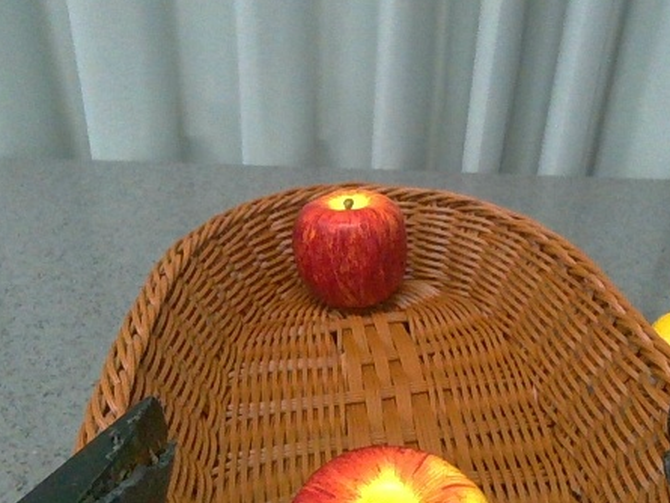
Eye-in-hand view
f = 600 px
Point (655, 152) and point (667, 39): distance in millimeters?
117 millimetres
distance point (601, 499) and point (354, 320)
(in millimeters)
172 millimetres
How far off is point (601, 499) from whoever took this picture in millimeters?
243 millimetres
What is the distance between the camera and point (667, 39) in millimeters?
597 millimetres
Point (655, 152) and point (204, 317): which of them is farther from the lens?
point (655, 152)
